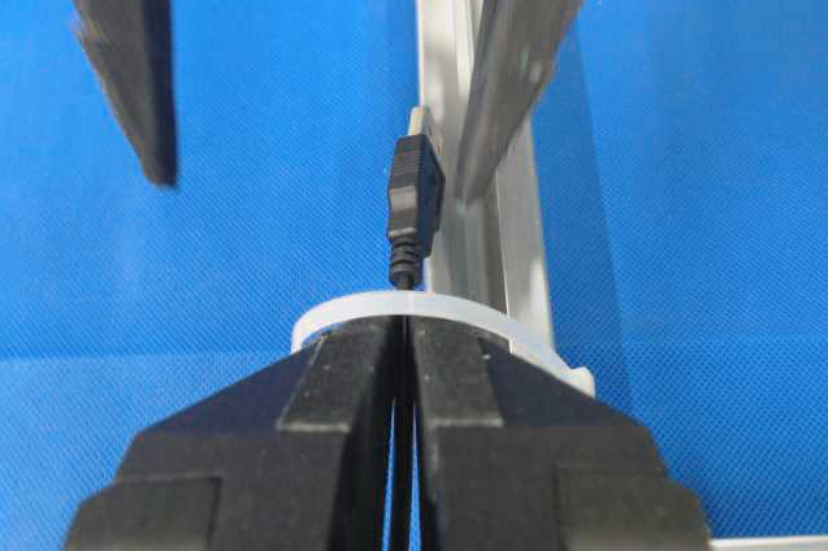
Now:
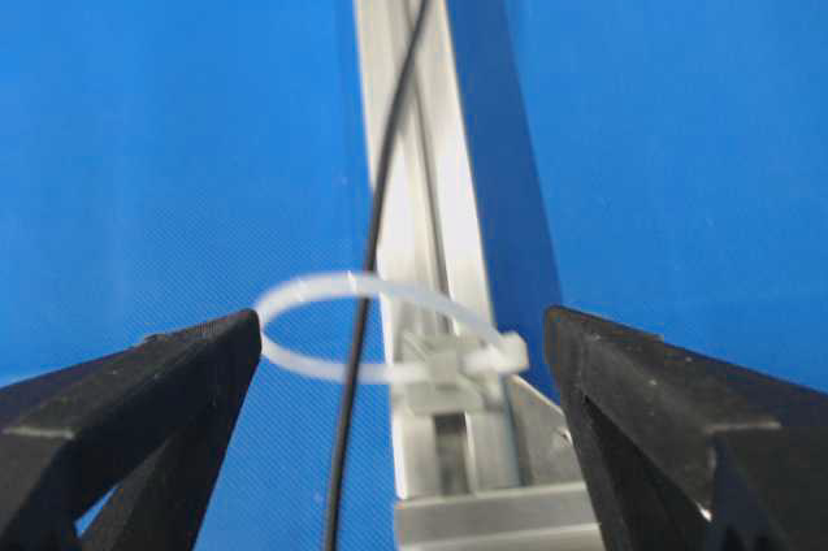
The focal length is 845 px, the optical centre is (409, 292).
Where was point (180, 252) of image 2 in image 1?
[197, 236]
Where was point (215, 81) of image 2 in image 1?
[246, 47]
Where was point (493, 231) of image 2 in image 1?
[547, 239]
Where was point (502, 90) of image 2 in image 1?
[564, 81]
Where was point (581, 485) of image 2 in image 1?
hidden
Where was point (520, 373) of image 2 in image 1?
hidden
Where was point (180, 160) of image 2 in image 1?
[202, 132]
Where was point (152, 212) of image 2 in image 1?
[169, 188]
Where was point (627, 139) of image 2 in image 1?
[700, 147]
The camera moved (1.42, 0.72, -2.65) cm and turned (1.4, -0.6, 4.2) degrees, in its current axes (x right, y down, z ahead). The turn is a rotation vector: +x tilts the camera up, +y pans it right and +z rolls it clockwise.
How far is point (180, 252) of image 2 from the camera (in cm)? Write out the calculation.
In image 1: (197, 236)
Lens distortion: small
Corrected for the turn = (197, 236) rotated by (-1.4, 0.6, -4.2) degrees = (204, 272)
Disparity in x = 204 - 180 = 24 px
Pixels from centre = 204 - 409 = -205 px
Depth = (focal length * move right - pixels from centre * move ahead) / disparity = (845 * 1.42 - (-205) * (-2.65)) / 24 = (1199.9 - 543.25) / 24 = 656.65 / 24 = 27.4 cm
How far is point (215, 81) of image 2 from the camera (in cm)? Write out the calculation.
In image 1: (246, 47)
Lens distortion: small
Corrected for the turn = (246, 47) rotated by (-1.4, 0.6, -4.2) degrees = (240, 82)
Disparity in x = 240 - 215 = 25 px
Pixels from centre = 240 - 409 = -169 px
Depth = (focal length * move right - pixels from centre * move ahead) / disparity = (845 * 1.42 - (-169) * (-2.65)) / 25 = (1199.9 - 447.85) / 25 = 752.05 / 25 = 30.1 cm
